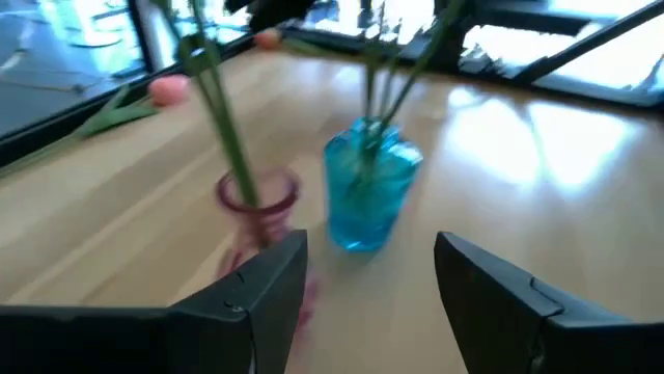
- Hauling the blue vase at (367, 190) over to the pink vase at (264, 228), which side of the blue vase at (367, 190) is the leading side, right or left?
= left
- If I want a cropped picture showing the blue vase at (367, 190) without the pink vase at (264, 228), should I cut from the right or left side?
= left
